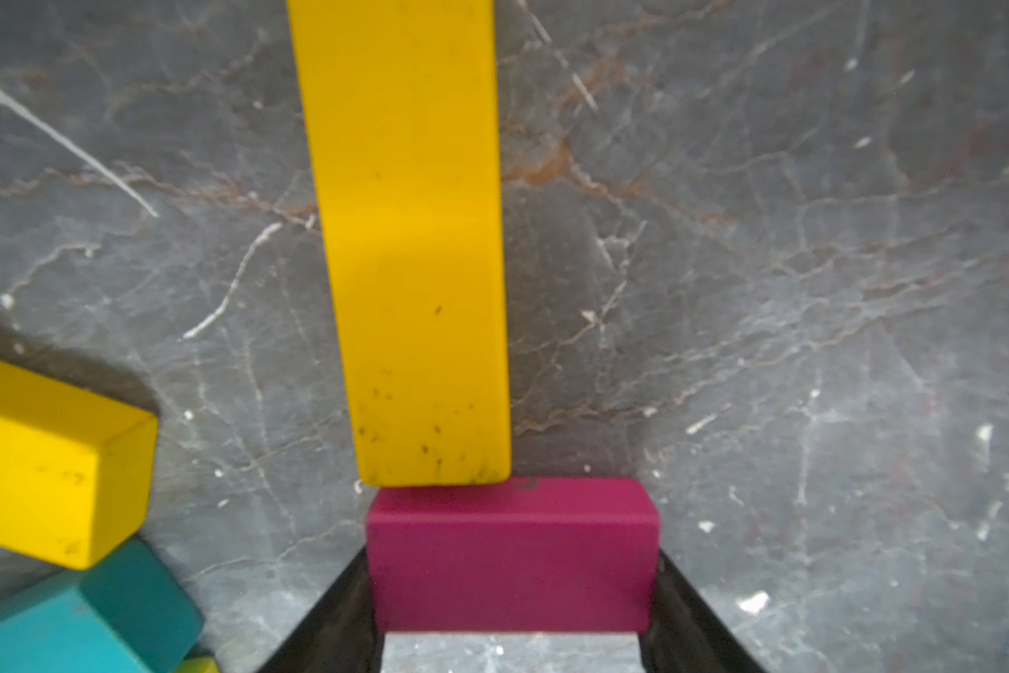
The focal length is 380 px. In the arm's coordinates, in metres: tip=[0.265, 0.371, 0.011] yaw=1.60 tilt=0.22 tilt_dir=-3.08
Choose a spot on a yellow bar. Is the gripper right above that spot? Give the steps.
Yellow bar: pixel (396, 64)
Going straight down, the gripper lands at: (526, 558)
Error right in the picture ≈ -0.020 m
Error up in the picture ≈ 0.095 m
Picture right, in the arm's axes = (cos(yaw), sin(yaw)) = (cos(1.60), sin(1.60)) = (-0.029, 1.000)
Picture up, in the arm's axes = (-sin(yaw), cos(yaw)) = (-1.000, -0.029)
Move = error right · picture right + error up · picture up = -0.020 · (-0.029, 1.000) + 0.095 · (-1.000, -0.029) = (-0.094, -0.023) m
Target = tip + move = (0.265, 0.371) + (-0.094, -0.023) = (0.171, 0.348) m
Length of the move = √((-0.094)² + (-0.023)²) = 0.097 m
Lined up (within 0.02 m)? 0.097 ≥ 0.02, so no
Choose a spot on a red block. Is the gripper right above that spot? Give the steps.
Red block: pixel (524, 554)
Going straight down, the gripper lands at: (526, 558)
Error right in the picture ≈ -0.001 m
Error up in the picture ≈ 0.015 m
Picture right, in the arm's axes = (cos(yaw), sin(yaw)) = (cos(1.60), sin(1.60)) = (-0.029, 1.000)
Picture up, in the arm's axes = (-sin(yaw), cos(yaw)) = (-1.000, -0.029)
Move = error right · picture right + error up · picture up = -0.001 · (-0.029, 1.000) + 0.015 · (-1.000, -0.029) = (-0.015, -0.001) m
Target = tip + move = (0.265, 0.371) + (-0.015, -0.001) = (0.250, 0.370) m
Length of the move = √((-0.015)² + (-0.001)²) = 0.015 m
Lined up (within 0.02 m)? 0.015 < 0.02, so yes
